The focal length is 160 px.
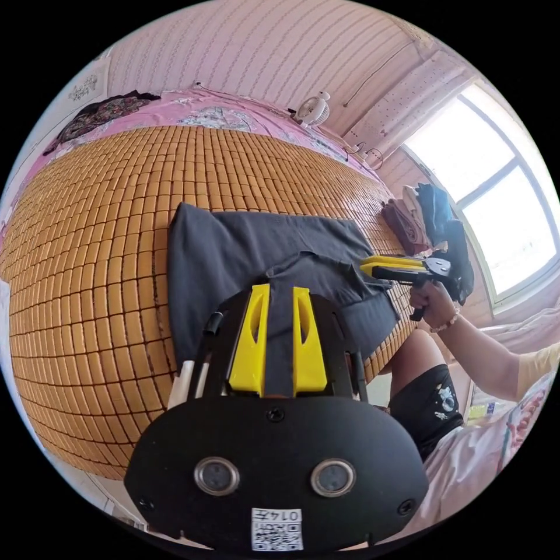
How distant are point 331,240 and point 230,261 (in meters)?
0.28

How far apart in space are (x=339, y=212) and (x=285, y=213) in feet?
0.80

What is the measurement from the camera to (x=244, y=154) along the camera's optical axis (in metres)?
0.43

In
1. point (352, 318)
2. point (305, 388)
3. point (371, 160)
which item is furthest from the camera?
point (371, 160)

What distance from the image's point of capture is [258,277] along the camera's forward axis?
0.932 feet

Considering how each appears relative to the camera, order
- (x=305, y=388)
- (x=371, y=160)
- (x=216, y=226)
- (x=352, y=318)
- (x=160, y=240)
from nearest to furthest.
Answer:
(x=305, y=388)
(x=160, y=240)
(x=216, y=226)
(x=352, y=318)
(x=371, y=160)

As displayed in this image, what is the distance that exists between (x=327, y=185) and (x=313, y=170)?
3.64 inches

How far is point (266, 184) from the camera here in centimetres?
41.0

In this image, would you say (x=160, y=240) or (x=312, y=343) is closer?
(x=312, y=343)

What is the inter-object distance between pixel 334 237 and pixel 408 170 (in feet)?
6.80

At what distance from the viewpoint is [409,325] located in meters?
0.48

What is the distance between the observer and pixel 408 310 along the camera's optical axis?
50.8cm

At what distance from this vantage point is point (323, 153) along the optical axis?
77.7 cm

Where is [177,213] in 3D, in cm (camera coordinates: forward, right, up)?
(22.6, -17.4, 11.9)

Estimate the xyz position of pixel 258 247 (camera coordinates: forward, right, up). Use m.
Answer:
(0.308, -0.046, 0.074)

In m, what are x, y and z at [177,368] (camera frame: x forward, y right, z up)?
(0.176, -0.139, -0.110)

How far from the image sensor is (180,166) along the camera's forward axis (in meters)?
0.30

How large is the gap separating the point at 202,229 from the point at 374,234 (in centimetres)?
62.0

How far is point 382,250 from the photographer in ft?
1.86

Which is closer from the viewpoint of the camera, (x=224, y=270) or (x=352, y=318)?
(x=224, y=270)

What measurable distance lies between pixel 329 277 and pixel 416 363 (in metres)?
0.46

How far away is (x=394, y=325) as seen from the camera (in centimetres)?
42.5
